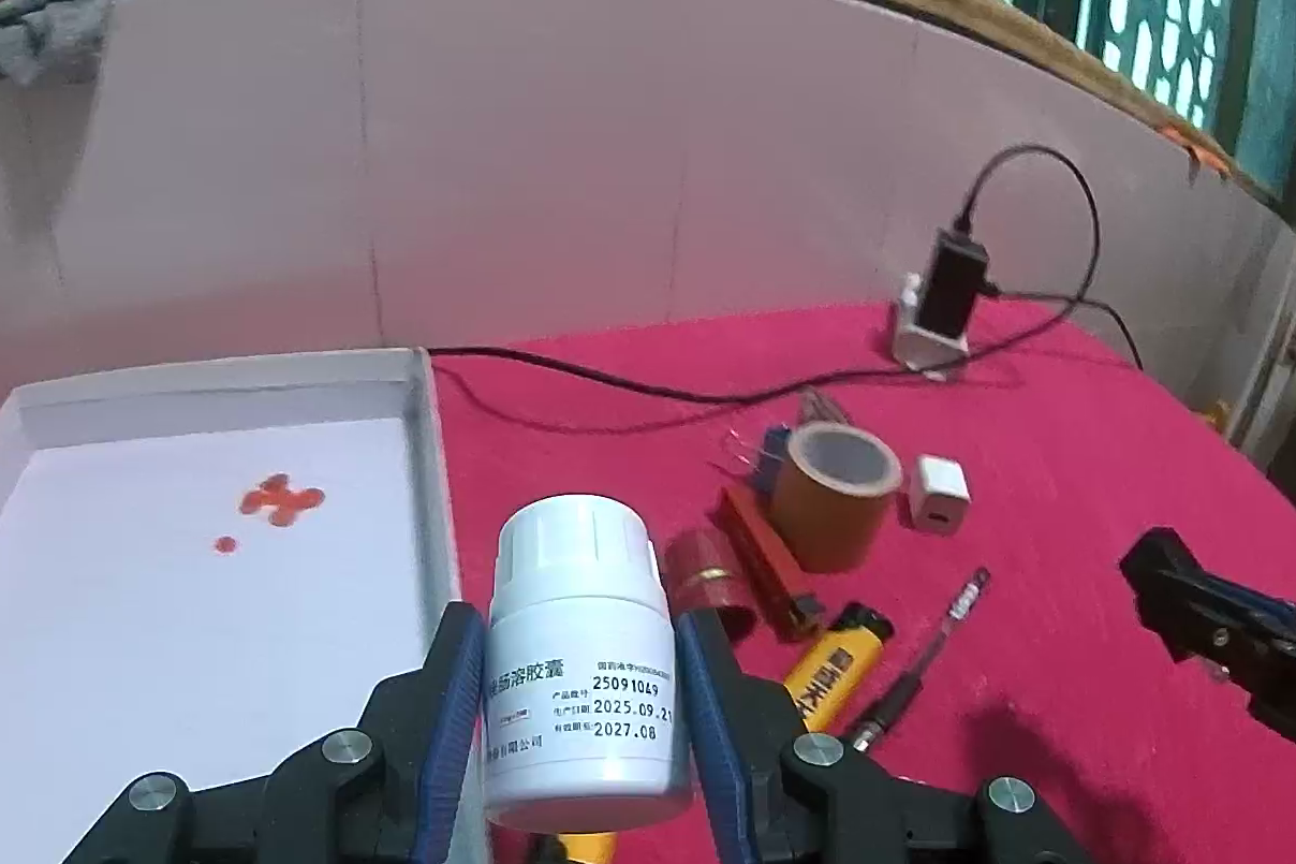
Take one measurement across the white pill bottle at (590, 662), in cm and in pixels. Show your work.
Physical span ≈ 3.1 cm
Opposite edges: (485, 667), (675, 659)
Span in the image = √((675 - 485)² + (667 - 659)²) = 190 px
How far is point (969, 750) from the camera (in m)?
0.20
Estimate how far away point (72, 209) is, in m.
0.27
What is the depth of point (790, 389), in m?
0.39
